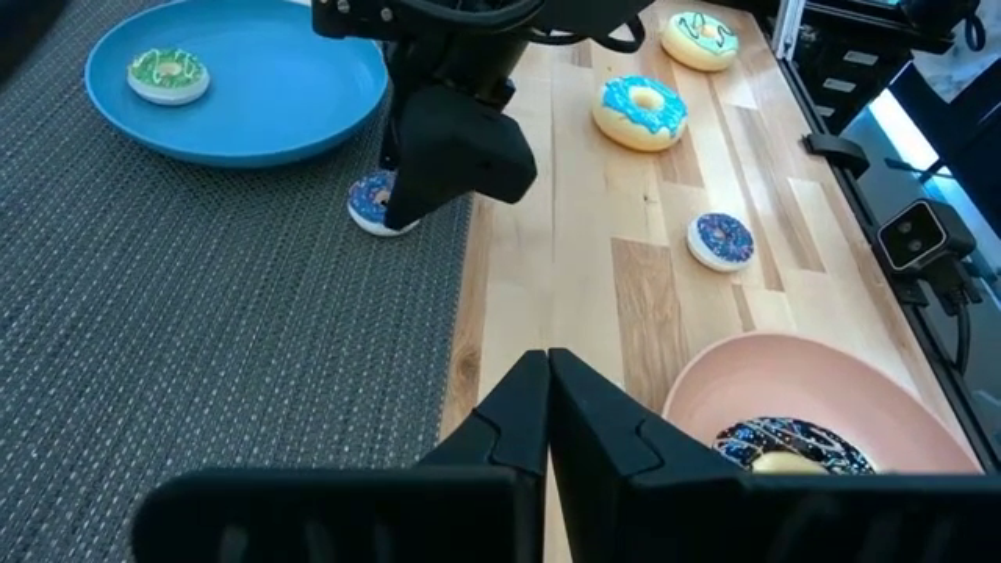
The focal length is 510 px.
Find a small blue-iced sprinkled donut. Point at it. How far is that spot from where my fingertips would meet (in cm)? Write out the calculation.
Where the fingertips would meet: at (551, 375), depth ~ 11.0 cm
Small blue-iced sprinkled donut: at (642, 111), depth ~ 43.0 cm
Ahead = object depth - fingertip depth = 43.0 - 11.0 = 32.0 cm
Right of the fingertips ~ 10.7 cm
Down from the fingertips ~ -16.8 cm
Total distance = sqrt(ahead**2 + right**2 + down**2) = sqrt(32.0**2 + 10.7**2 + (-16.8)**2) = 37.7 cm
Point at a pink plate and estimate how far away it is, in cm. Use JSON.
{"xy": [762, 374], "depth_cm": 31.7}
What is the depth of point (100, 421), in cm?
23.7
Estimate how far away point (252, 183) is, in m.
0.34
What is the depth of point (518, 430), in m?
0.07
